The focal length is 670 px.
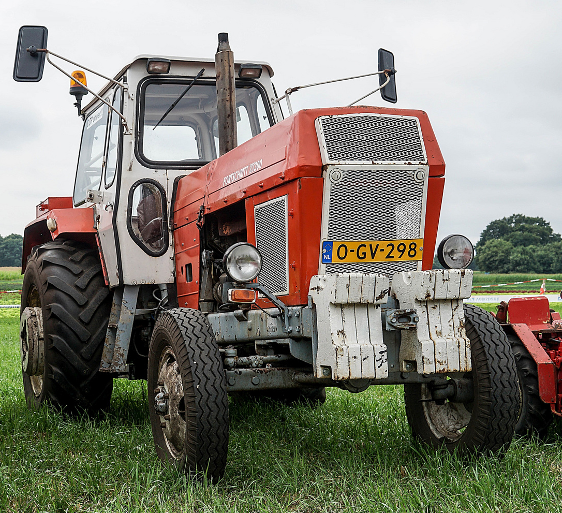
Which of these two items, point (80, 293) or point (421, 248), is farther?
point (80, 293)

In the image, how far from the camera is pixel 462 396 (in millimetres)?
3977

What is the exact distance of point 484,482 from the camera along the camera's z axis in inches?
139

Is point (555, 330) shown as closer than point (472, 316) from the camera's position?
No

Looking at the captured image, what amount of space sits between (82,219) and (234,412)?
2.10 meters

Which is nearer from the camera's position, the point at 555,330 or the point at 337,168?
the point at 337,168

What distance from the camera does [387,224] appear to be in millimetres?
3775

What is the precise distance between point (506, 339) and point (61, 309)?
3270 millimetres

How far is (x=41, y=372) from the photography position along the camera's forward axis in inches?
223

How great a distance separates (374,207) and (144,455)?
215cm

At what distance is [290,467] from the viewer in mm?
3969

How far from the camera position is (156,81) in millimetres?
5354

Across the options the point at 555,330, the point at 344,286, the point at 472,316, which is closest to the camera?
the point at 344,286

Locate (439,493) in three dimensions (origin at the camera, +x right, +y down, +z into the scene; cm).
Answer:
(82, 122, 347)

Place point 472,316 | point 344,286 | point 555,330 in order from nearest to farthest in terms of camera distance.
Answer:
point 344,286 → point 472,316 → point 555,330

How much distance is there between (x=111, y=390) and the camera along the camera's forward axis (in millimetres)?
5505

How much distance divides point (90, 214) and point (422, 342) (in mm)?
3411

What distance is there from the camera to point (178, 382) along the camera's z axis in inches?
150

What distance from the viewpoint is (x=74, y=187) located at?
6852mm

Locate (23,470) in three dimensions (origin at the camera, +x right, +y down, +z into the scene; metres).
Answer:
(-1.55, 1.29, 4.06)

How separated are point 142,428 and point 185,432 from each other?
157cm

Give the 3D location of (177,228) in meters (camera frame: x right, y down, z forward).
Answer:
(-0.79, -0.22, 5.11)

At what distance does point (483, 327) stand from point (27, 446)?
3.09 m
